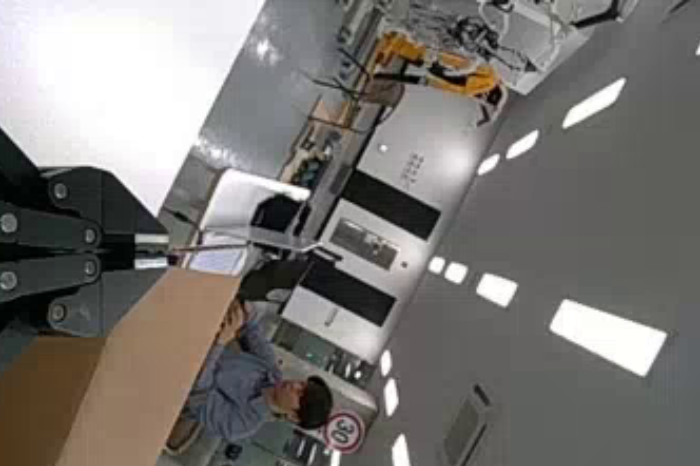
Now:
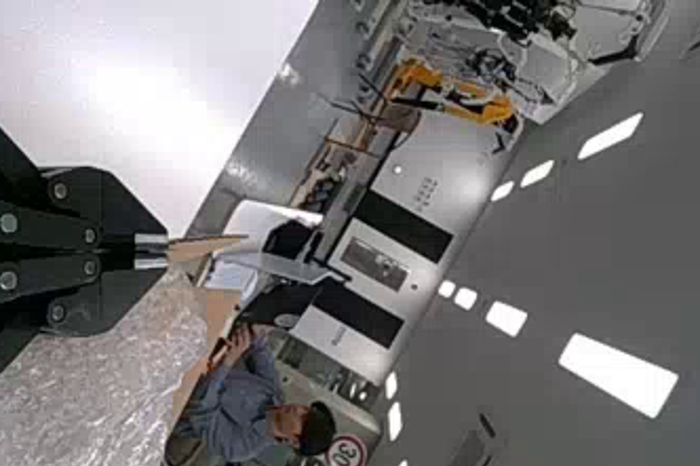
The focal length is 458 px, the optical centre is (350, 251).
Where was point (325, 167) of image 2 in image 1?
[310, 146]
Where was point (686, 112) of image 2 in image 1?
[668, 75]
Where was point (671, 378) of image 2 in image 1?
[660, 336]
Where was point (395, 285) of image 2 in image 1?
[385, 264]
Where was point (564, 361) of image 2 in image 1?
[554, 327]
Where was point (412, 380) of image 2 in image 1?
[407, 357]
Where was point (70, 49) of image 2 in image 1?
out of view
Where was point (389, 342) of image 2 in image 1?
[381, 321]
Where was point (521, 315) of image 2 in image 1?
[512, 285]
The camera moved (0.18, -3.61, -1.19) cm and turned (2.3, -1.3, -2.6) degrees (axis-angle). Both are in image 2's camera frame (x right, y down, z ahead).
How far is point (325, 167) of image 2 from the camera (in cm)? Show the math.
In image 1: (310, 146)
Lens distortion: small
Without the rotation = (310, 146) rotated by (-2.3, 1.3, 2.6) degrees = (325, 164)
Disparity in y = 164 − 167 = -3 px, too small to triangulate
Depth ≈ 494.9 cm
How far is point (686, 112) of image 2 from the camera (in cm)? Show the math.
In image 1: (668, 75)
Lens distortion: small
Without the rotation = (668, 75) rotated by (-2.3, 1.3, 2.6) degrees = (686, 108)
Disparity in y = 108 − 112 = -4 px, too small to triangulate
Depth ≈ 384.8 cm
